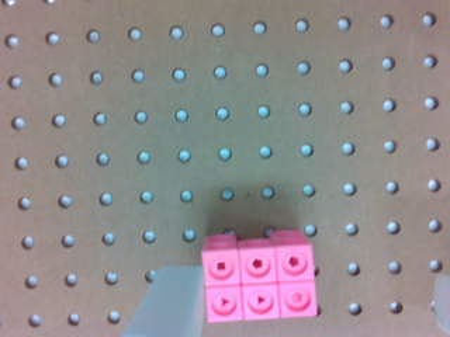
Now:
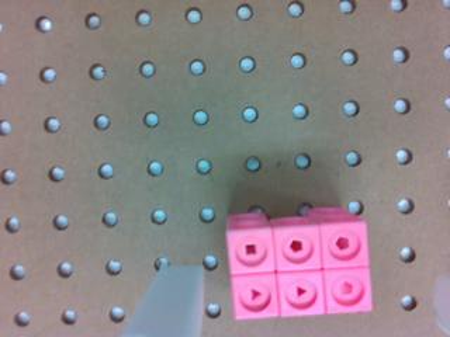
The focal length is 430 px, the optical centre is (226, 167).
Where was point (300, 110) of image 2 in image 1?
[265, 150]
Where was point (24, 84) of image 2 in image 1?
[39, 128]
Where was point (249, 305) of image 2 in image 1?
[219, 310]
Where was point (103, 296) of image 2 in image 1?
[102, 303]
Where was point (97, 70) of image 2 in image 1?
[99, 117]
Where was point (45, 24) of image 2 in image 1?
[57, 78]
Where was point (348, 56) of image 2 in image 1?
[304, 108]
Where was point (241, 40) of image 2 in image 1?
[217, 93]
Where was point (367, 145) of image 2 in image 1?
[320, 180]
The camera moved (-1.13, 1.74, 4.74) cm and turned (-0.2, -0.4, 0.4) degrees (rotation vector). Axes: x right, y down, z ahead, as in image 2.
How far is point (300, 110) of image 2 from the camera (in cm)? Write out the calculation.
In image 1: (265, 150)
Lens distortion: small
Without the rotation = (265, 150) rotated by (0.2, 0.4, -0.4) degrees = (268, 148)
Disparity in y = 148 - 110 = 38 px
Pixels from centre = 148 - 167 = -19 px
Depth = (focal length · move down - pixels from centre · move ahead) / disparity = (430 · 1.74 - (-19) · 4.74) / 38 = (748.2 - (-90.06)) / 38 = 838.26 / 38 = 22.1 cm
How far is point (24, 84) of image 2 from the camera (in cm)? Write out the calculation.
In image 1: (39, 128)
Lens distortion: small
Without the rotation = (39, 128) rotated by (0.2, 0.4, -0.4) degrees = (42, 128)
Disparity in y = 128 - 84 = 44 px
Pixels from centre = 128 - 167 = -39 px
Depth = (focal length · move down - pixels from centre · move ahead) / disparity = (430 · 1.74 - (-39) · 4.74) / 44 = (748.2 - (-184.86)) / 44 = 933.06 / 44 = 21.2 cm
